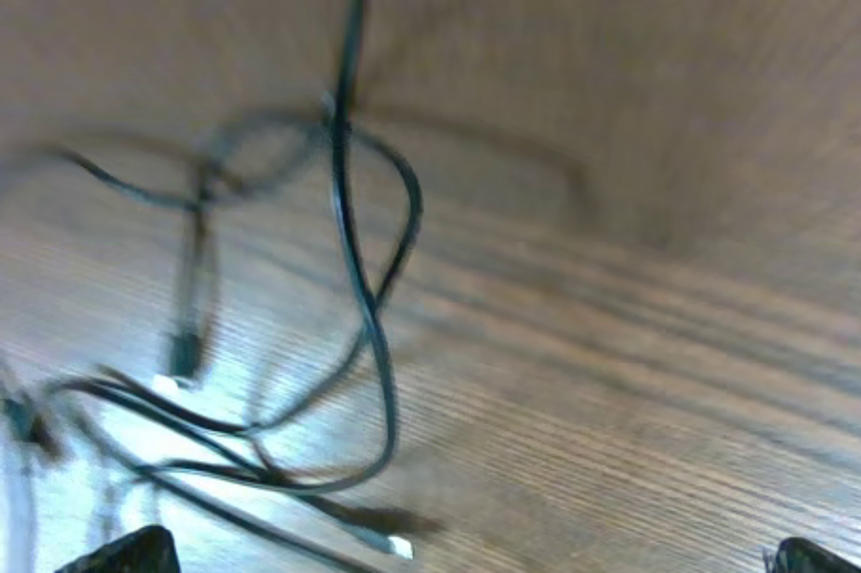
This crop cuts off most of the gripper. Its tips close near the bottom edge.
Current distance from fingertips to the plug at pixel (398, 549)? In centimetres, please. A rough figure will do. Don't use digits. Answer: twelve centimetres
